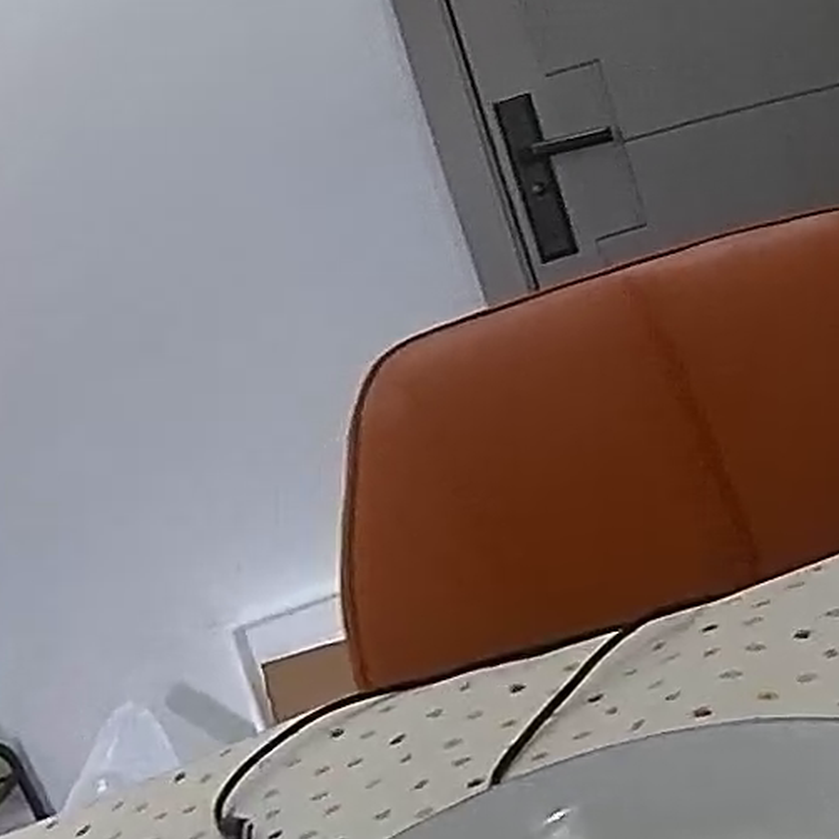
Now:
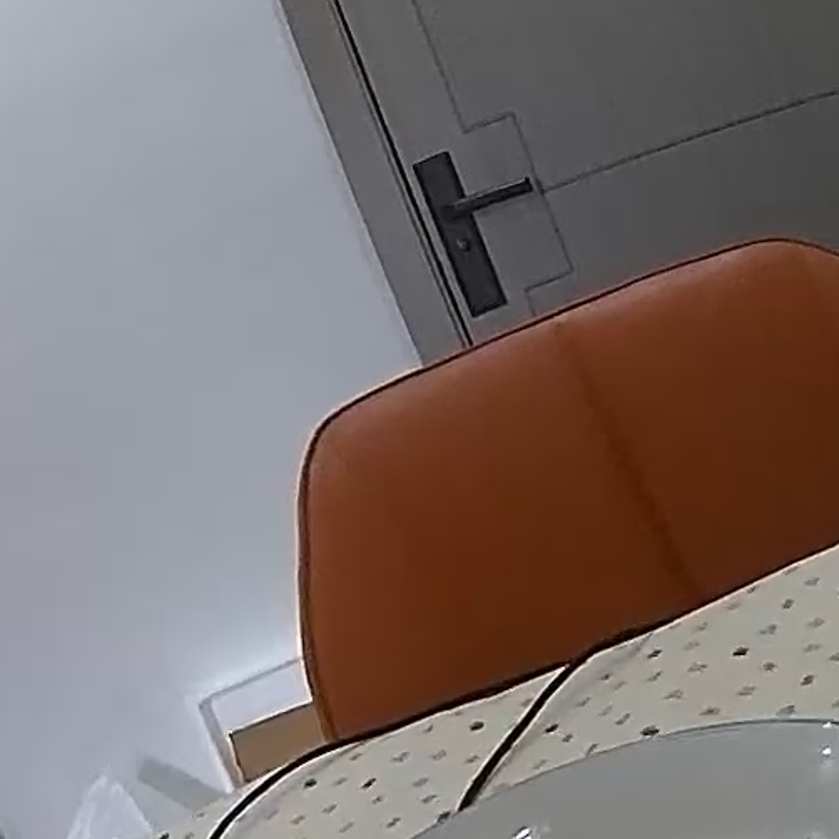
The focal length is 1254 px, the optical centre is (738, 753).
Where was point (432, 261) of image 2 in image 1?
[505, 202]
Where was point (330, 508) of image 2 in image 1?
[379, 447]
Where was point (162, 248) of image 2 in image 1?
[231, 170]
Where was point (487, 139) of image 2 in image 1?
[569, 84]
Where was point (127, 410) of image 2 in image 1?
[183, 331]
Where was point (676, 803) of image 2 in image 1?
[730, 799]
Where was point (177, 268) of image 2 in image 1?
[245, 191]
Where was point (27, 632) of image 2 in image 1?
[65, 548]
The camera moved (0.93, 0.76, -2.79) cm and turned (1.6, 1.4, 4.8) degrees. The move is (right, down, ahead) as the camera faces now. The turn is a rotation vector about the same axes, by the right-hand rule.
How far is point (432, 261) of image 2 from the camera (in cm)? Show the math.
Match in image 1: (505, 202)
Lens distortion: too large to triangulate
Depth ≈ 162.8 cm
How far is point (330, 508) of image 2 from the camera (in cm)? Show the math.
Match in image 1: (379, 447)
Lens distortion: too large to triangulate
Depth ≈ 67.5 cm
